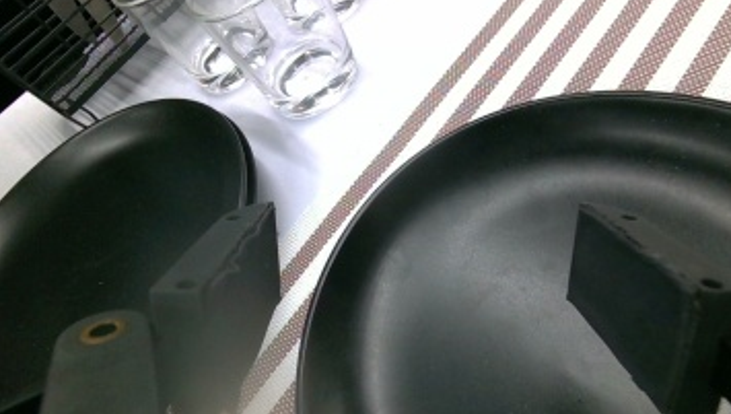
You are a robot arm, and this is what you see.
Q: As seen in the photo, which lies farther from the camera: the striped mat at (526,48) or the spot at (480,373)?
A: Farther: the striped mat at (526,48)
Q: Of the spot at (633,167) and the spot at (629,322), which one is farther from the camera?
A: I think the spot at (633,167).
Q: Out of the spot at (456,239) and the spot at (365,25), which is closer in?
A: The spot at (456,239) sits closer.
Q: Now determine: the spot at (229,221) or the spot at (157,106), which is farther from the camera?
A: The spot at (157,106) is further away.
